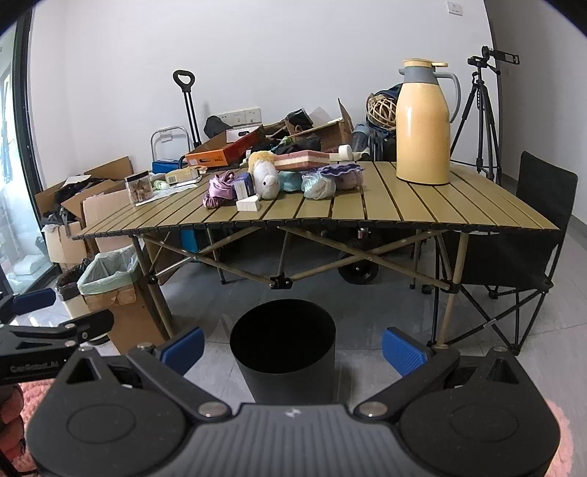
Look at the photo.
distance between the tripod @ column 481, row 110 and pixel column 407, row 232 = 741 mm
sensor-to-pixel column 407, row 232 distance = 1137 mm
the tripod @ column 481, row 110 distance from viewpoint = 917 mm
depth of pixel column 446, row 202 = 479 mm
